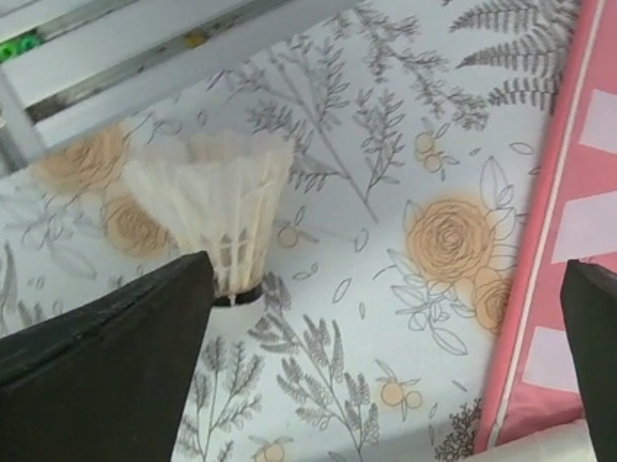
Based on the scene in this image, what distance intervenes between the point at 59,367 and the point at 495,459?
233mm

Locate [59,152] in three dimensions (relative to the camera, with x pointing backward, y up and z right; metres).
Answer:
(-0.280, 0.034, -0.104)

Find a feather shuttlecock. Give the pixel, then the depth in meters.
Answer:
(212, 198), 0.235 meters

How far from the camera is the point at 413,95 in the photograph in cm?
28.8

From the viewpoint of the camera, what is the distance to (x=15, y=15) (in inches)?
11.49

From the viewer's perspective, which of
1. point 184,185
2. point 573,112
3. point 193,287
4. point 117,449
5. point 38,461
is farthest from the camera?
point 573,112

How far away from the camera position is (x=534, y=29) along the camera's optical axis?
0.290 metres

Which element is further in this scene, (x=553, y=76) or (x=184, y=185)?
(x=553, y=76)

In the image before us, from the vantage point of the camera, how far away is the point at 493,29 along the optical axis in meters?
0.289

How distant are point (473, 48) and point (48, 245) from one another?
0.209m

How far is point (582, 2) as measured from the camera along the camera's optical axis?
289 millimetres

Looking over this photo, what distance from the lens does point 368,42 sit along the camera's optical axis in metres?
0.285

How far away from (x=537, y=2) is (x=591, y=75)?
0.045m

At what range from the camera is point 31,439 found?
0.277ft

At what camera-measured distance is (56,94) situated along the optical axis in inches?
11.67

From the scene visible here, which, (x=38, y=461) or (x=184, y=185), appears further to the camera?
(x=184, y=185)

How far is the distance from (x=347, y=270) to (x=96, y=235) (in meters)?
0.110

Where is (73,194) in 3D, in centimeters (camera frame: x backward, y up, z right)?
(-28.2, 1.6, -9.8)
